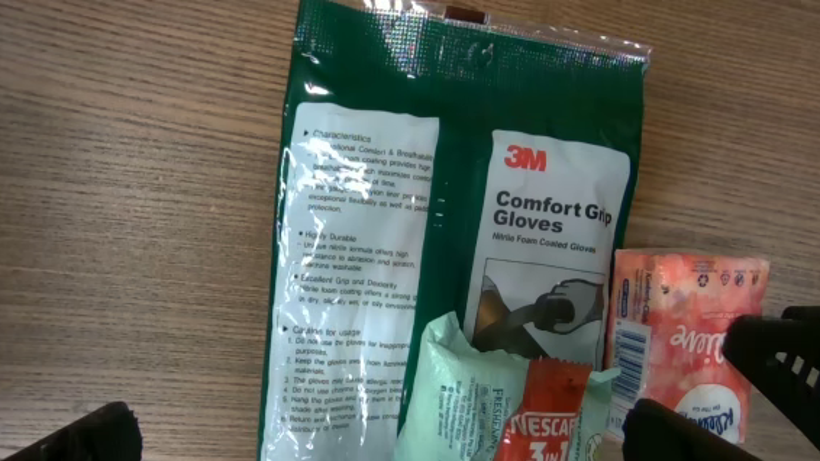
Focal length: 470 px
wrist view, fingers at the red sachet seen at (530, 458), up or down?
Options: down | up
down
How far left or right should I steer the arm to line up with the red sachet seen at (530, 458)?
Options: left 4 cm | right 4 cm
right 4 cm
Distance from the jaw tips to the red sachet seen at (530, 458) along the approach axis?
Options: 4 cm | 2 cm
2 cm
